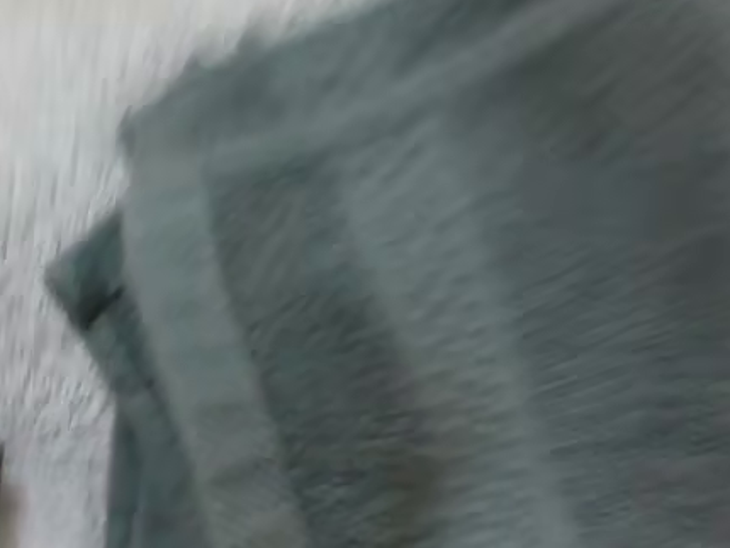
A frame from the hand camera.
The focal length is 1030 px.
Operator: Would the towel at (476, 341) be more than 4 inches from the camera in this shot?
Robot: Yes.
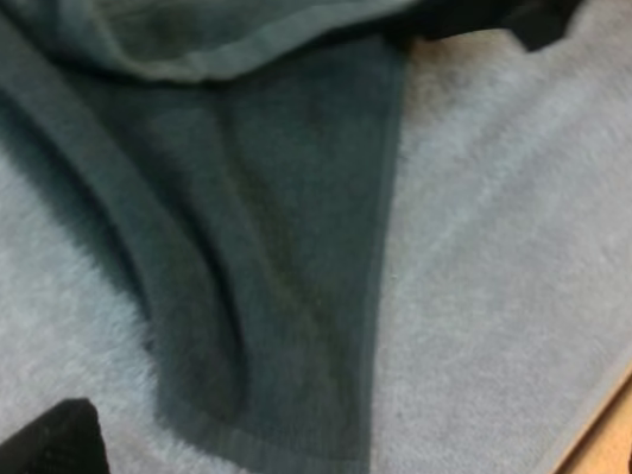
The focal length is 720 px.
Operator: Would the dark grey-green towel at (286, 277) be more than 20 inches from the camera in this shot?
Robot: No.
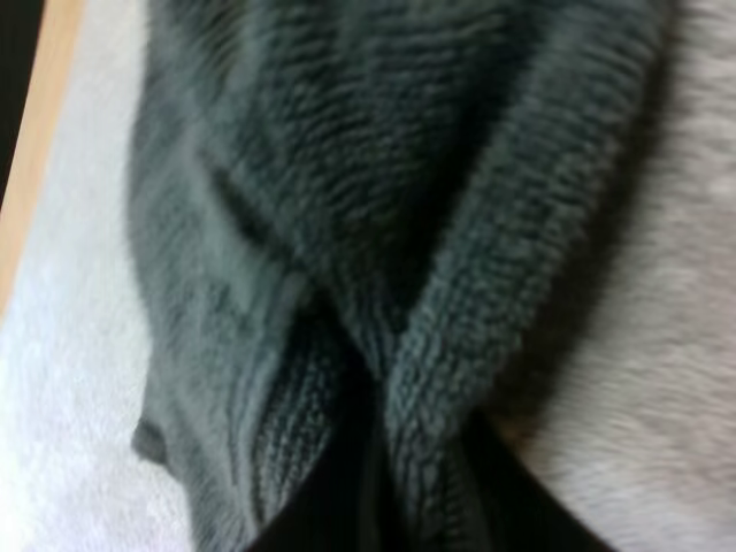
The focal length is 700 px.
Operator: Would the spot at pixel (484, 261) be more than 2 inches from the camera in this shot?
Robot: Yes.
